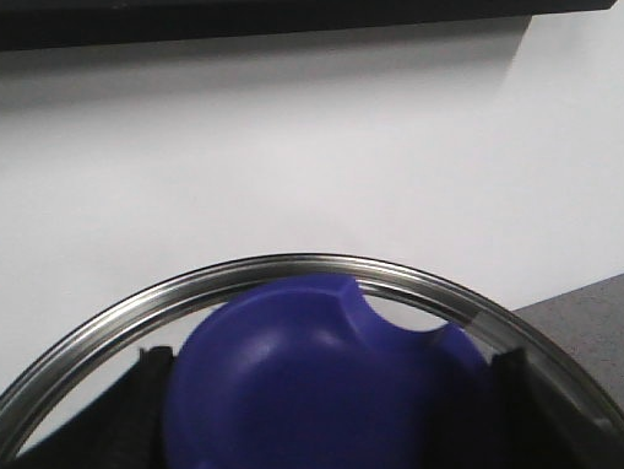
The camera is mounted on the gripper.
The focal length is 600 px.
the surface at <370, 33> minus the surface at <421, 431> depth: 28.9 cm
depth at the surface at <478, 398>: 10.8 cm
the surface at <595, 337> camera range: 56.1 cm
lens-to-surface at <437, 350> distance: 11.7 cm
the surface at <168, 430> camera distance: 10.4 cm
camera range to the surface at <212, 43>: 35.6 cm
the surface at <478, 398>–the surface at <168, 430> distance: 5.4 cm
